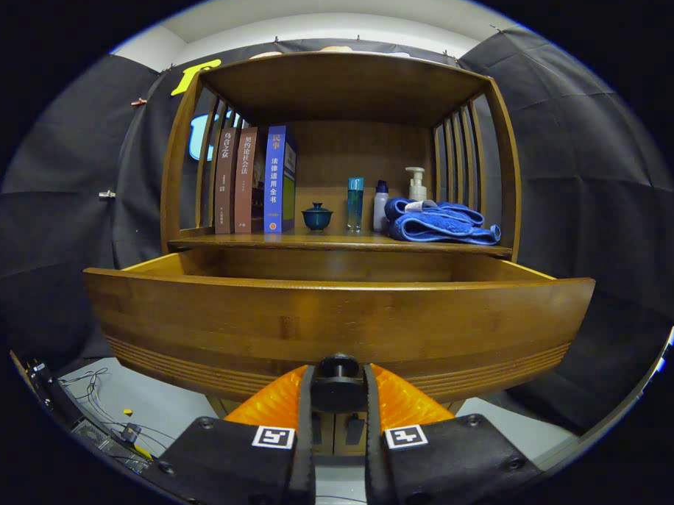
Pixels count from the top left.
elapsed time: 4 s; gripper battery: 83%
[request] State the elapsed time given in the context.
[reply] 4 s
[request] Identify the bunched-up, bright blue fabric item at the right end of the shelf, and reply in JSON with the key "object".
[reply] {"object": "towel"}
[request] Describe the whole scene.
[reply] A wooden cabinet with an open shelf stands in front of dark fabric curtains, with a wooden drawer pulled out below the shelf. The shelf holds upright books, a small lidded cup, a few bottles and a blue cloth. Two gripper fingers with orange pads and black-and-white markers reach in from the bottom.
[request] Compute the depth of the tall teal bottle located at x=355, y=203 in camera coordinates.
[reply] 56.8 centimetres or so.
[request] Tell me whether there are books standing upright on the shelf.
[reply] Yes, several books are standing upright on the left side of the shelf.
